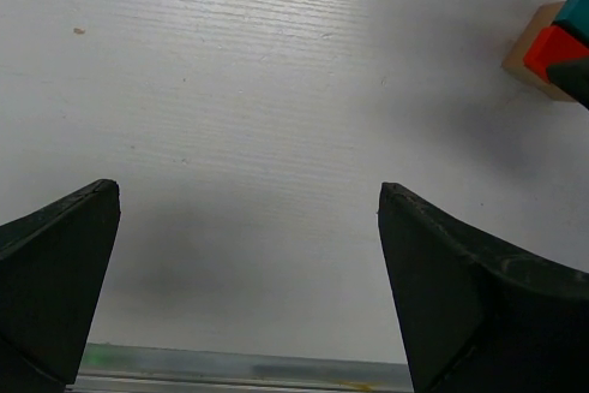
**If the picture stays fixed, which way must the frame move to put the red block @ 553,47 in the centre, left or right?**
right

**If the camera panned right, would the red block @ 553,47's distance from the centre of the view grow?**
no

